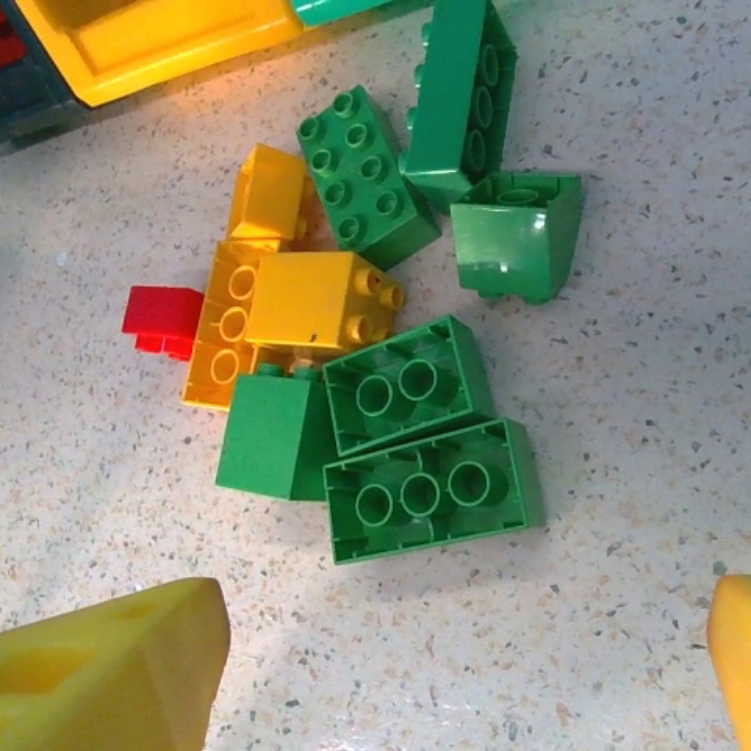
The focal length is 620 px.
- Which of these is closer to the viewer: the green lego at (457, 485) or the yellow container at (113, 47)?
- The green lego
